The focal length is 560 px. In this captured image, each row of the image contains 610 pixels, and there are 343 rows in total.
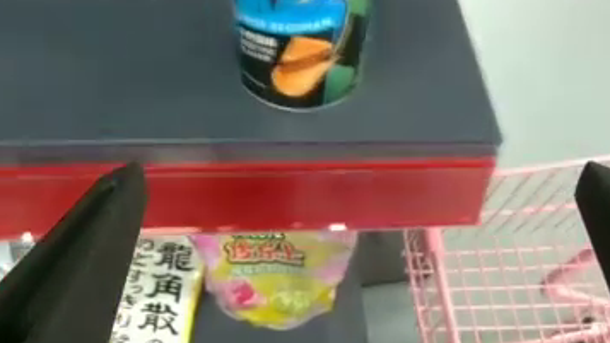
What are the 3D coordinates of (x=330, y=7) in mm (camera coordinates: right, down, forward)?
(10, -65, 225)

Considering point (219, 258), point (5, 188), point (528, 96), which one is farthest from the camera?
point (528, 96)

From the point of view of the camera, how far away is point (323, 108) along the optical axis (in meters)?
0.28

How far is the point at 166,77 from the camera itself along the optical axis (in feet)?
0.92

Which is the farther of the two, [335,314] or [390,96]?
[335,314]

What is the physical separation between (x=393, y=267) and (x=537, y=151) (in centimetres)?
62.4

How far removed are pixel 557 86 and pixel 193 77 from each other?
1.61m

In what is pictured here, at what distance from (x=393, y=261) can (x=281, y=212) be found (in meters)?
0.94

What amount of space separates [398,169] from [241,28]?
0.10 metres

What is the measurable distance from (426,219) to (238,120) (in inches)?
4.30

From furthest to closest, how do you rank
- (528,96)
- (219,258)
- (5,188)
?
1. (528,96)
2. (219,258)
3. (5,188)

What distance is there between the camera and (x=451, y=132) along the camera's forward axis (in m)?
0.27

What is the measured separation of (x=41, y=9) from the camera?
0.31 metres

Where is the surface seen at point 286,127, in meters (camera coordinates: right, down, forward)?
(-0.009, -0.021, 0.267)

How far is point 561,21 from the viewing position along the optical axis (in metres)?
1.81

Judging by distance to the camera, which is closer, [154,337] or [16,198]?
[16,198]

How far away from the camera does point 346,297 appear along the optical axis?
0.65 m

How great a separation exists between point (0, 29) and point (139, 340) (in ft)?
1.28

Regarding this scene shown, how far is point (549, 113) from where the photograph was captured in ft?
5.27

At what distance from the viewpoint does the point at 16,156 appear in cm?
25.0

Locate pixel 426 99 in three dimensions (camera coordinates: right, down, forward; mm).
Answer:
(61, -36, 284)

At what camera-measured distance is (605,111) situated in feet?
5.34

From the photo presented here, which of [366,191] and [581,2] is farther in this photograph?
[581,2]
